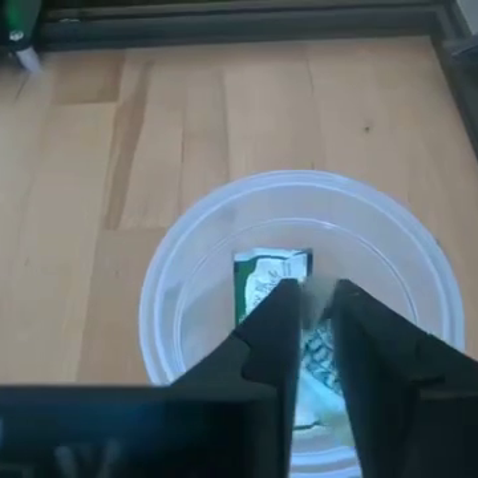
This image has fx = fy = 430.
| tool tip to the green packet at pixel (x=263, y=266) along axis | 3 in |
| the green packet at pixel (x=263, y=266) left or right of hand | left |
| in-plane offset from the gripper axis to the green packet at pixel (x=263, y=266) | 1 in to the left; 1 in down |
